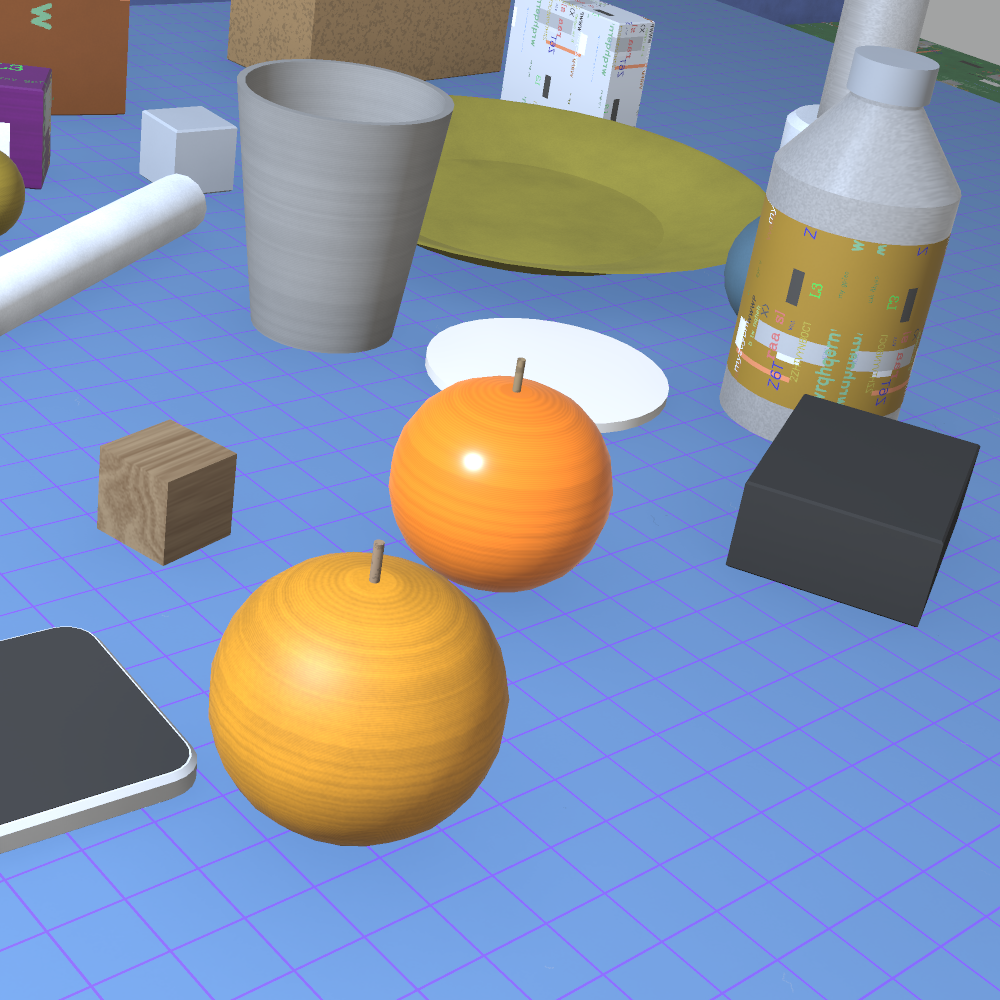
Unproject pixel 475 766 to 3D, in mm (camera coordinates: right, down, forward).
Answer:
(-6, 61, 390)

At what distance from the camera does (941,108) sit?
1138 mm

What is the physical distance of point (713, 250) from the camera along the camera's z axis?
777 mm

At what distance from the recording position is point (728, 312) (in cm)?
75.2

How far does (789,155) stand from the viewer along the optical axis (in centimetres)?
61.4

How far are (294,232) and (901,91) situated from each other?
22.1cm

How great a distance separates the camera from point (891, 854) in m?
0.435

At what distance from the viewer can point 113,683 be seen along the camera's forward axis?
1.433ft

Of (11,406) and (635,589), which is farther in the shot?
(11,406)

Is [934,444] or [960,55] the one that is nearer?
[934,444]

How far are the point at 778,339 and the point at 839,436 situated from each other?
2.46 inches

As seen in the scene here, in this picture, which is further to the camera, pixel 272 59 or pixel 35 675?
pixel 272 59

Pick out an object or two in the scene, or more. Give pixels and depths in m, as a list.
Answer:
- coaster (557, 363): 0.666 m
- cube (166, 491): 0.492 m

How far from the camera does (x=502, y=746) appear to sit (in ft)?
1.480

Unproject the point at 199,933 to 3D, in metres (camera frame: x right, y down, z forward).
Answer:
(-0.066, 0.095, 0.376)

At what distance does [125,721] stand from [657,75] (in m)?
0.781

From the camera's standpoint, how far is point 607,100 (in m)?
0.931

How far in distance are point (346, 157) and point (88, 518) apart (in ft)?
0.551
